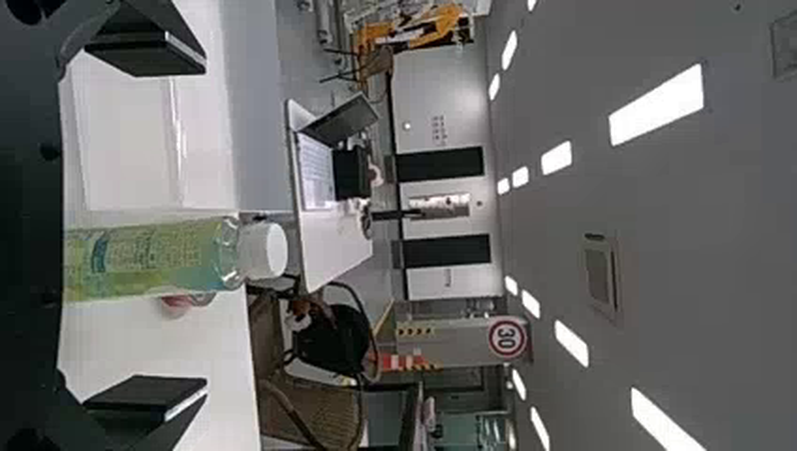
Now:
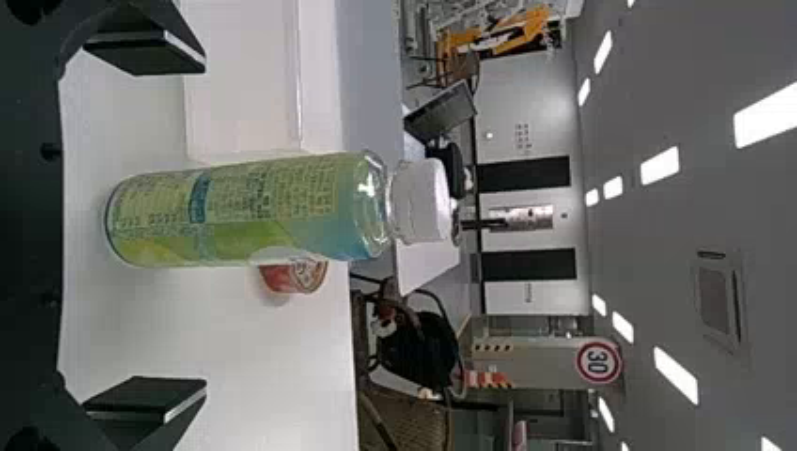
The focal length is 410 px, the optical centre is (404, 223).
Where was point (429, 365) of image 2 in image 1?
[343, 355]
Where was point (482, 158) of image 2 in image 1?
[401, 148]
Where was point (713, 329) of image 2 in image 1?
[597, 301]
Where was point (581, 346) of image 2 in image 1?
[491, 325]
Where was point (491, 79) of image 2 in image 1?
[406, 73]
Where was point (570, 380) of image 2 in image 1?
[485, 356]
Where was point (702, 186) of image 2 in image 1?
[589, 177]
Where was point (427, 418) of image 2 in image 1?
[340, 402]
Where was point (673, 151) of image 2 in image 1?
[567, 145]
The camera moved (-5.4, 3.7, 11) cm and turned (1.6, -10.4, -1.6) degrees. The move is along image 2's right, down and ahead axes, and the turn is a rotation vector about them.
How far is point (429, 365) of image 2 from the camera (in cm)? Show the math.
Match in image 1: (343, 355)
Lens distortion: small
With the camera's turn undone = (343, 355) rotated by (-1.6, 10.4, 1.6) degrees = (414, 365)
Disparity in x = 414 - 429 = -15 px
Pixels from centre = 414 - 404 = 10 px
Depth = (focal length * move right - pixels from centre * move ahead) / disparity = (410 * (-5.4) - 10 * 11) / (-15) = (-2214 - 110) / (-15) = -2324 / (-15) = 154.9 cm
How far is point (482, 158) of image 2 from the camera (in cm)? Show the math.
Match in image 1: (401, 148)
Lens distortion: small
With the camera's turn undone = (401, 148) rotated by (-1.6, 10.4, 1.6) degrees = (478, 160)
Disparity in x = 478 - 482 = -4 px, too small to triangulate
Estimated depth: about 677.9 cm
